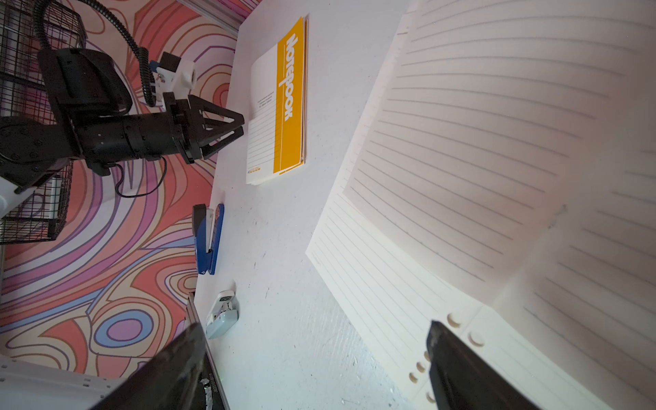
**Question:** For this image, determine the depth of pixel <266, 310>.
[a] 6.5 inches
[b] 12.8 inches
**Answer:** b

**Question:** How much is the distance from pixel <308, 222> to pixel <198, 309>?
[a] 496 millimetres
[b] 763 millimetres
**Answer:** a

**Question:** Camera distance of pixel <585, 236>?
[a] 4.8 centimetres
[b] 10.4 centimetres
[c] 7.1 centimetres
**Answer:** b

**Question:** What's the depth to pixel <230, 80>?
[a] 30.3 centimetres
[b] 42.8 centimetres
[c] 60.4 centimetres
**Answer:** c

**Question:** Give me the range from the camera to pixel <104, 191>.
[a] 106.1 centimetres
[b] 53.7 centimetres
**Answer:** b

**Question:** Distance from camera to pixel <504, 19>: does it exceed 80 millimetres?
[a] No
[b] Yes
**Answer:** b

